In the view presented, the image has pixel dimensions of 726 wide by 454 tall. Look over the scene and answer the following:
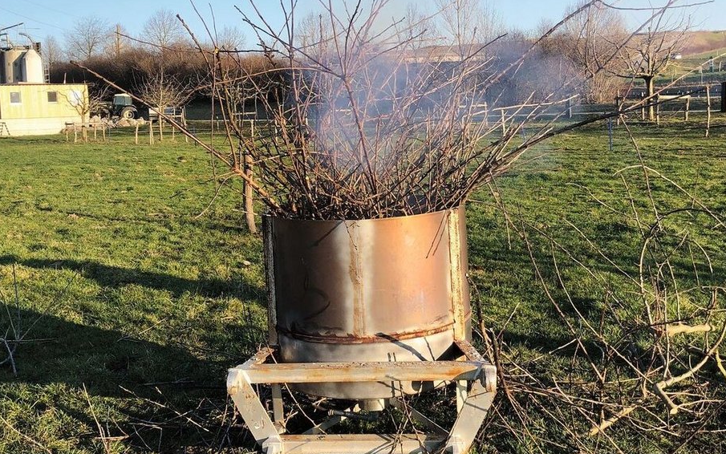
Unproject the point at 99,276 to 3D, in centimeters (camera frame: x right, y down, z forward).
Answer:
(-227, 43, 631)

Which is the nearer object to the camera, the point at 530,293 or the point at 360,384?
the point at 360,384

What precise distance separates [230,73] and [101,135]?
30056mm

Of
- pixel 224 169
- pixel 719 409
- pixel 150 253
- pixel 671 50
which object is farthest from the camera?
pixel 224 169

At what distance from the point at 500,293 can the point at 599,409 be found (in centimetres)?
200

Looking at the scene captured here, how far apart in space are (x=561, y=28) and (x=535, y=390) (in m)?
1.92

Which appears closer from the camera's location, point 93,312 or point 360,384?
point 360,384

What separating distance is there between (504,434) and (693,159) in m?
12.3

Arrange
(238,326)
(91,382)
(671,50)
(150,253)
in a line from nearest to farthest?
(91,382)
(238,326)
(671,50)
(150,253)

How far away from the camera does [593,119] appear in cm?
258

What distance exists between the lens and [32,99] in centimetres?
3518

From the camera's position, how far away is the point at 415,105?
331 cm

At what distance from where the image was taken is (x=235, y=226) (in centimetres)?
839

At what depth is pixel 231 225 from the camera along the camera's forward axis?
8.46 m

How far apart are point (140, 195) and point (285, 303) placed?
9175 mm

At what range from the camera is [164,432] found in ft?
11.3

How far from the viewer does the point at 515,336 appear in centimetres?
450

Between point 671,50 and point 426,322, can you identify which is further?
point 671,50

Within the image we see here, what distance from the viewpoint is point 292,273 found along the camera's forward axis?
2890 millimetres

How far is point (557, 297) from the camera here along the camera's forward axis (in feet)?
17.2

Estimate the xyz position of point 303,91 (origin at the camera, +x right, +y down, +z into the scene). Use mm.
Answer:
(-271, -616, 3306)

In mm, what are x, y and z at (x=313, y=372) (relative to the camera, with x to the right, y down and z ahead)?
(-185, 540, 2734)

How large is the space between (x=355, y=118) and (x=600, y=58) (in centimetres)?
117
